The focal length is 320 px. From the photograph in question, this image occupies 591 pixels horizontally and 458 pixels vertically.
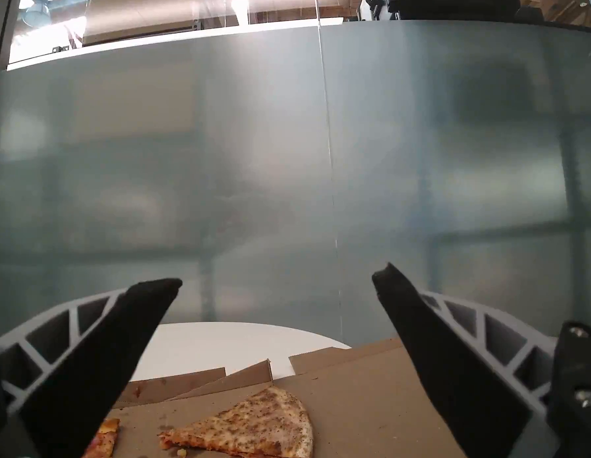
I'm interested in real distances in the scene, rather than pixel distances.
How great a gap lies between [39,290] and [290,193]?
1.00 m

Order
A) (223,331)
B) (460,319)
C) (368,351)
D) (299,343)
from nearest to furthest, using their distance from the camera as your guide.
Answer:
1. (460,319)
2. (368,351)
3. (299,343)
4. (223,331)

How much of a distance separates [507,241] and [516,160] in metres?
0.28

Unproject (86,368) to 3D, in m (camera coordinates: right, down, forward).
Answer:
(-0.045, 0.031, 0.064)

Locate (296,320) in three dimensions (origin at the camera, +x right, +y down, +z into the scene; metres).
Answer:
(0.005, 0.298, 1.056)

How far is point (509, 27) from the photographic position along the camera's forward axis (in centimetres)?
104.5

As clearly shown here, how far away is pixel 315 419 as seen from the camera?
0.46 meters

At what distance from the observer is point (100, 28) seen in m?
1.12

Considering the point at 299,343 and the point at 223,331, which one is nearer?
the point at 299,343

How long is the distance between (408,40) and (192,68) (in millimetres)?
781

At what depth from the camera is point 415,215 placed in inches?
41.32

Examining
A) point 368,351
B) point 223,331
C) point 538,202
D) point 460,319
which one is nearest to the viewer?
point 460,319

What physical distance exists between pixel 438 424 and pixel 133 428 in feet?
1.40

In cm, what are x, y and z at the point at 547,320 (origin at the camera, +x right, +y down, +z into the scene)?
(87.8, 33.0, 104.0)

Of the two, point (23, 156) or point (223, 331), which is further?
point (23, 156)

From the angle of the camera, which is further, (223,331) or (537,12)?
(537,12)

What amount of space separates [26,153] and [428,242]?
151.3cm

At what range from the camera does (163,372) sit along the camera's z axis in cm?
63.2

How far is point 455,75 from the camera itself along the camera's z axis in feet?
3.43

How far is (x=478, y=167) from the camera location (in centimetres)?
104.6

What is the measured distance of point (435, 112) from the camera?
3.439 feet

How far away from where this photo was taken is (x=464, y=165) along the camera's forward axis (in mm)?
1047

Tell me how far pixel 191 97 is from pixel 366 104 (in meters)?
0.61
